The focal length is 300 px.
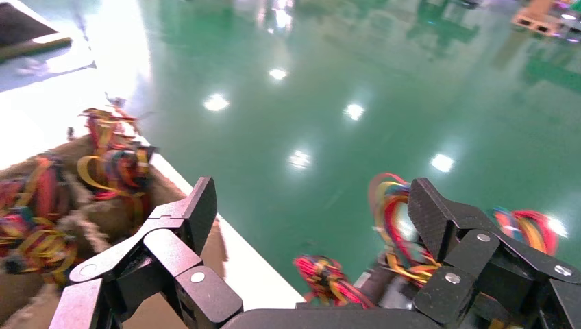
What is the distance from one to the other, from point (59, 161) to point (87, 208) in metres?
0.083

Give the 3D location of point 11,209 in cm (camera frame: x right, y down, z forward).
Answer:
(-34.0, 5.0, 35.8)

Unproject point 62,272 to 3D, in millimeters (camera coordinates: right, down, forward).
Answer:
(-283, 129, 365)

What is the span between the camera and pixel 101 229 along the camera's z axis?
0.404m

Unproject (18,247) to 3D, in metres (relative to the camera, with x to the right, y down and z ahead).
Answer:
(-0.304, 0.088, 0.328)

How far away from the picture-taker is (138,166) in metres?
0.394

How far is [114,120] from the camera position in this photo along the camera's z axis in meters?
0.445

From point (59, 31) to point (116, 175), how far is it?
1.697 m

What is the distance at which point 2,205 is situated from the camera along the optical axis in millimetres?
353

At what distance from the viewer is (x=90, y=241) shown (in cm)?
37.2

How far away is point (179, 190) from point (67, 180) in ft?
0.512

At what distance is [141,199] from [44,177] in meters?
0.116

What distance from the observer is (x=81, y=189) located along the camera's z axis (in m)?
0.400

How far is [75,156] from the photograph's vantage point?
43.0 cm

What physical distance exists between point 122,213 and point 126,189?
57mm

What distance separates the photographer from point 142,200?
42.7 cm

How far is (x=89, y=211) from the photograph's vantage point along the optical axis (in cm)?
38.4

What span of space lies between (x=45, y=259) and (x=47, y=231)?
3.3cm
